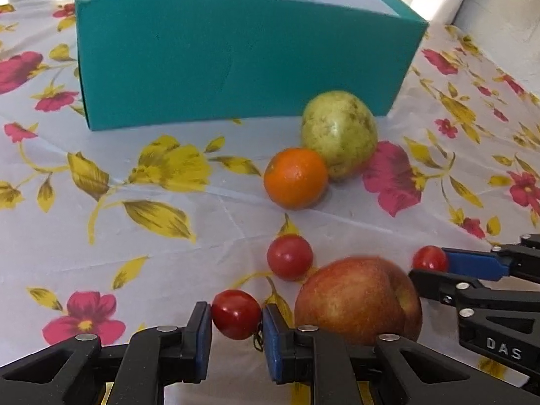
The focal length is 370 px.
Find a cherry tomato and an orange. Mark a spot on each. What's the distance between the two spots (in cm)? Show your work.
Cherry tomato: pixel (235, 314), depth ≈ 13.7 cm
Orange: pixel (296, 177), depth ≈ 22.4 cm
Difference in the image plane ≈ 7.2 cm
Depth difference = 22.4 - 13.7 = 8.7 cm
Distance = √(difference in the image plane² + depth difference²) = √(7.2² + 8.7²) = 11.3 cm
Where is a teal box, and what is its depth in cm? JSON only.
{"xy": [233, 59], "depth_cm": 24.8}
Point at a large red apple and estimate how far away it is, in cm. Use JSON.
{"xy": [357, 299], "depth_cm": 15.4}
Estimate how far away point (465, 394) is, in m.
0.061
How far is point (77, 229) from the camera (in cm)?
21.4
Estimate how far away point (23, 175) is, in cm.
23.0
